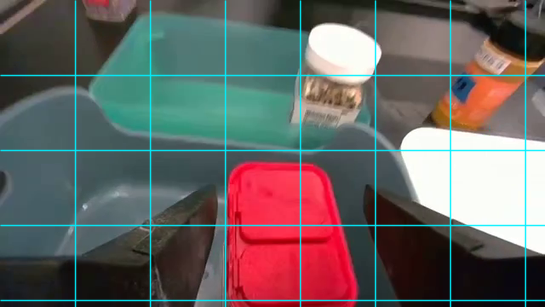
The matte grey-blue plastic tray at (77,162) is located 145 mm from the end effector's fingertips.
